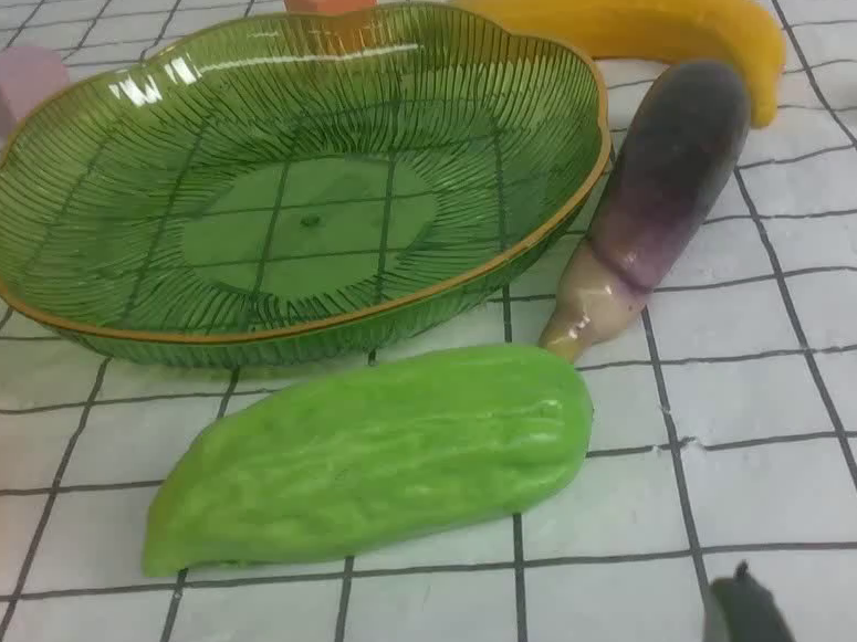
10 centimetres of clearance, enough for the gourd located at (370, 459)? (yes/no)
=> yes
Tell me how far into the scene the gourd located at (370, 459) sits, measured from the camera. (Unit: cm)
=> 25.7 centimetres
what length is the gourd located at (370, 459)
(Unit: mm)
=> 123 millimetres
